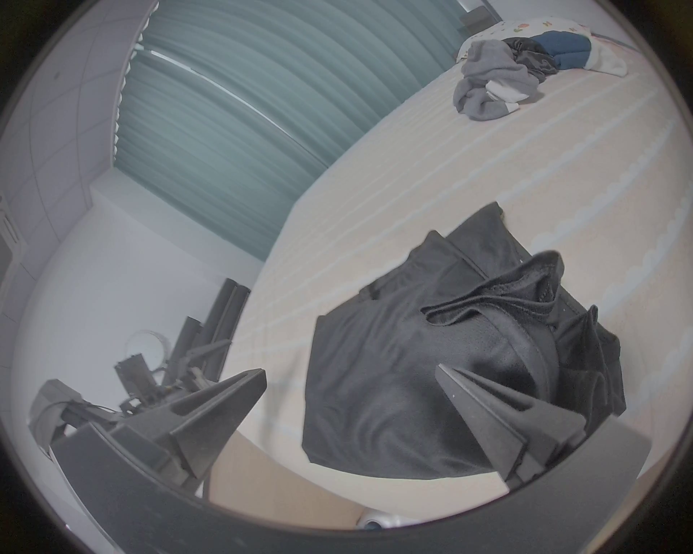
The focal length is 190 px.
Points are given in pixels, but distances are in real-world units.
point <495, 199> to point <299, 159> dist: 166 centimetres
point <433, 384> depth from viewpoint: 13 centimetres
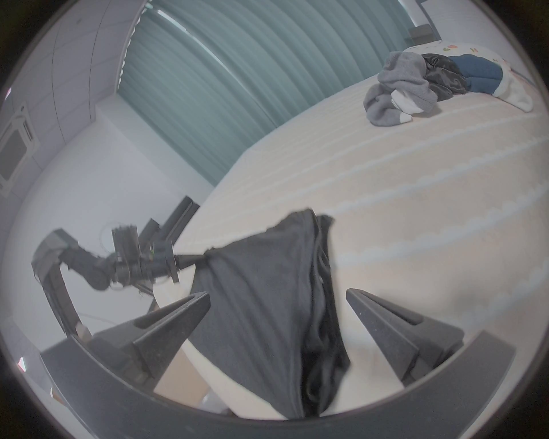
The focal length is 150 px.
point <391, 116> to point <222, 170> dist: 232 centimetres
point <305, 288> depth from viewpoint: 14 centimetres
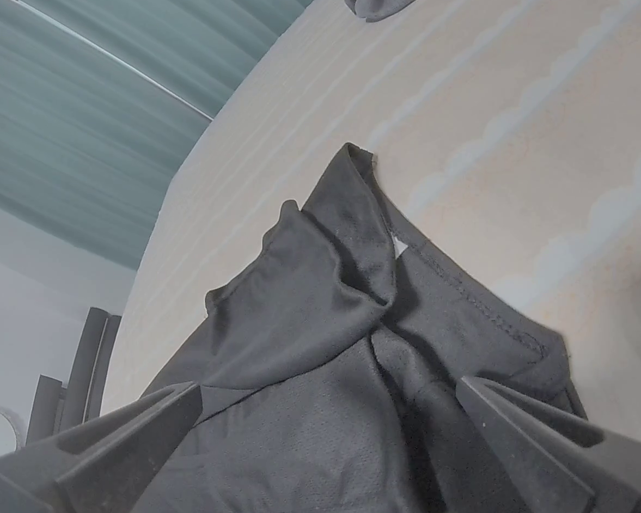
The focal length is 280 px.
point <91, 270> to point <152, 329> dist: 218 centimetres
point <367, 62> depth from viewpoint: 27 centimetres
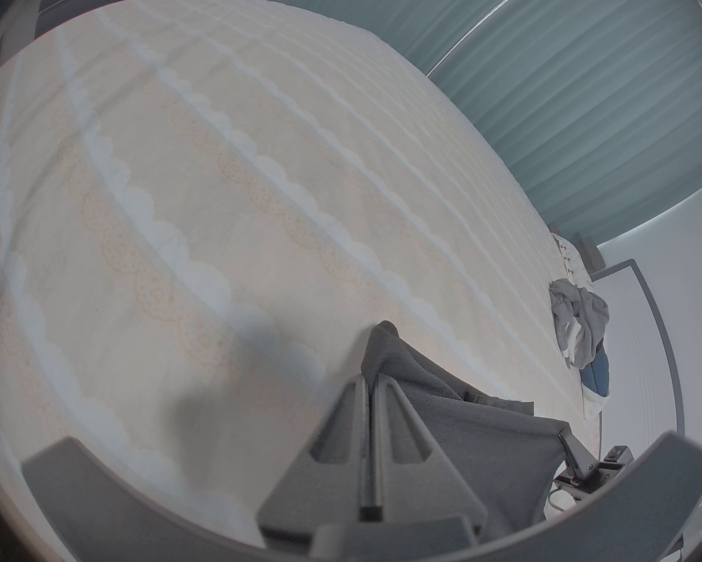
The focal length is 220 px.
point <350, 278> to point <310, 224> dist: 4 centimetres
point <179, 366> depth from viewpoint: 7 centimetres
